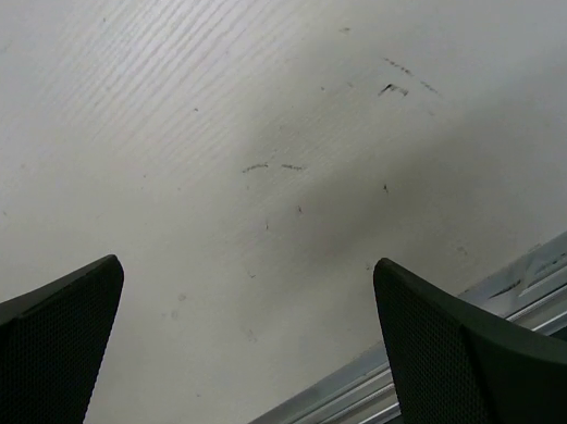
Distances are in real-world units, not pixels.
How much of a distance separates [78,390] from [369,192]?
0.593 feet

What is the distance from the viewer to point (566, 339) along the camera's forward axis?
0.877 ft

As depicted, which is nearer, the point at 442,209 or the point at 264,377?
the point at 442,209

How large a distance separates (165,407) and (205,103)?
0.728 feet

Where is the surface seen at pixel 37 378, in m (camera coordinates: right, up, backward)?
(-0.057, -0.038, -0.094)

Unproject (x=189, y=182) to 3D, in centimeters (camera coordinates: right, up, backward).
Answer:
(-5.6, 1.8, -25.3)

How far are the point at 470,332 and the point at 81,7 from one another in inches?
9.66

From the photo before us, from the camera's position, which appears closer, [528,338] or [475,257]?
[528,338]

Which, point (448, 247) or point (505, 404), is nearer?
point (505, 404)

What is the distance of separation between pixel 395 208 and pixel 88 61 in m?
0.194

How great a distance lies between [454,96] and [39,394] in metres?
0.223

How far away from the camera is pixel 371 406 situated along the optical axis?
0.987ft

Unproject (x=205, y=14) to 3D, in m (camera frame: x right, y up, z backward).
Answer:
(-0.041, 0.104, -0.224)

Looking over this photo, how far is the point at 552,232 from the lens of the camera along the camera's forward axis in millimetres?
247

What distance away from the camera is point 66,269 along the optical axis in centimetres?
27.8

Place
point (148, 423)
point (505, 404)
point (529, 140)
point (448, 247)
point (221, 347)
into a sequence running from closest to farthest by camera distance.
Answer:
1. point (505, 404)
2. point (529, 140)
3. point (448, 247)
4. point (221, 347)
5. point (148, 423)

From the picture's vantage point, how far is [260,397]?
0.981 ft

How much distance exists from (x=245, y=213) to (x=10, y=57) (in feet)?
0.535

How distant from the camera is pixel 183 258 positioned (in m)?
0.269

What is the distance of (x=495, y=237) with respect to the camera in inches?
9.87

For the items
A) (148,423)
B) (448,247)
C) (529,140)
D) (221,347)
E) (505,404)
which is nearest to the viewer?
(505,404)

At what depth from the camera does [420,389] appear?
10.7 cm

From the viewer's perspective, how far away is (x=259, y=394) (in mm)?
298
